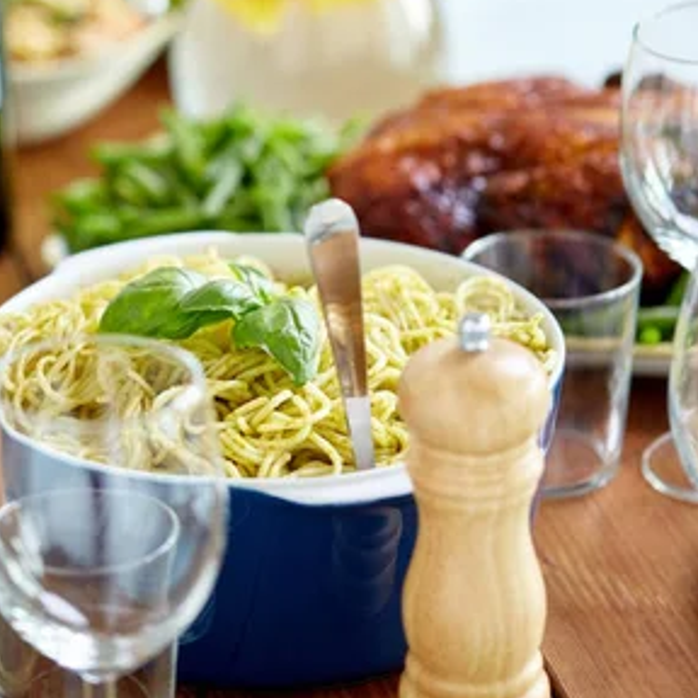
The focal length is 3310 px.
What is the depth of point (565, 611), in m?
1.184
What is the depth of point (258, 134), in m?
1.480
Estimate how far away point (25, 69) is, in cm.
160.8
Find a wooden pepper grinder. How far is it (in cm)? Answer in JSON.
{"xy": [473, 570], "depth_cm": 105.5}
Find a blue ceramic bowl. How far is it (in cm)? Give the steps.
Position in the image: (294, 529)
Edge pixels: (207, 233), (342, 679)
Size in the image = √((342 - 207)² + (679 - 233)²) = 466 px
Actual size ≈ 15.6 cm
Distance from the camera = focal length × actual size / size in the image = 3310 × 15.6 / 466 = 110.8 cm
